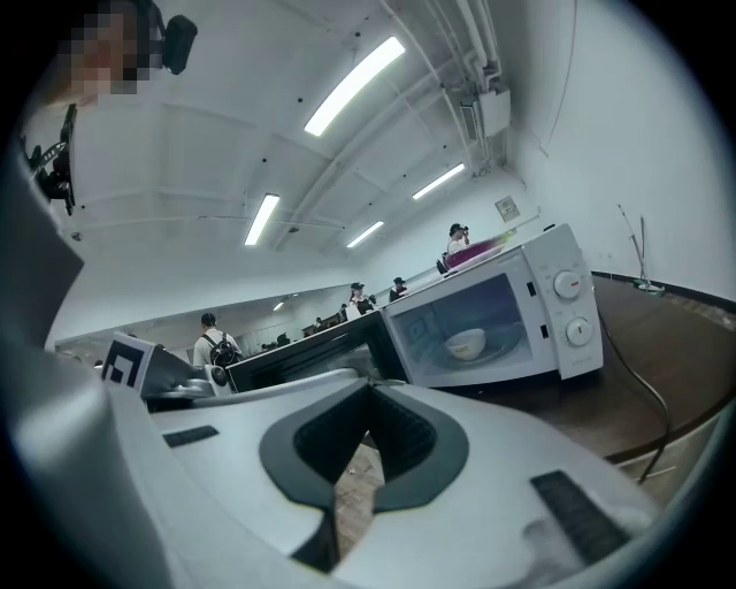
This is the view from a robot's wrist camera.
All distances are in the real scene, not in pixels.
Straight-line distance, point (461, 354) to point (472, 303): 0.26 m.
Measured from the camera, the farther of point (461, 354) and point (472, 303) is point (472, 303).
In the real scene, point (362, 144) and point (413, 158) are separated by 1.16 m, point to point.
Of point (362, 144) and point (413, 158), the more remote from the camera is point (413, 158).
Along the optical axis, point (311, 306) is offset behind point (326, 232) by 0.70 m.
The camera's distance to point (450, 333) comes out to 0.60 m.
